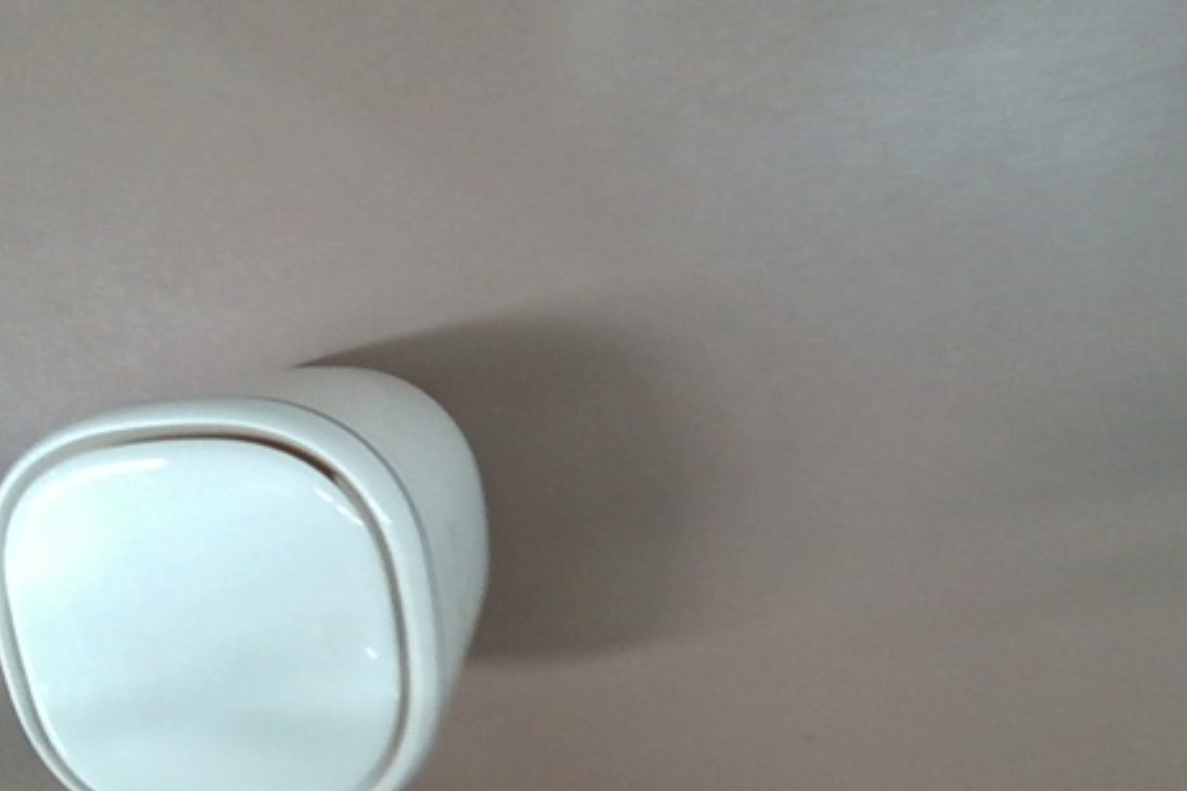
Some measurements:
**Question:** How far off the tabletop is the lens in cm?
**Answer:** 37.9 centimeters.

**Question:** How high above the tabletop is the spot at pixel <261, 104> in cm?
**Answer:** 0.0 centimeters.

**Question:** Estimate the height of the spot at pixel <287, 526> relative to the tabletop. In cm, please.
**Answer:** 13.8 centimeters.

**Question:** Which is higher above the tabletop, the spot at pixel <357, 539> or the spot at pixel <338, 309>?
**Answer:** The spot at pixel <357, 539>.

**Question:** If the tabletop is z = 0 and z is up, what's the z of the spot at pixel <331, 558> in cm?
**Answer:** 13.8 centimeters.

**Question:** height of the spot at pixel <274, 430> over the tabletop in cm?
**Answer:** 13.2 centimeters.

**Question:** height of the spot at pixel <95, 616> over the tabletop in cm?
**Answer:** 14.0 centimeters.

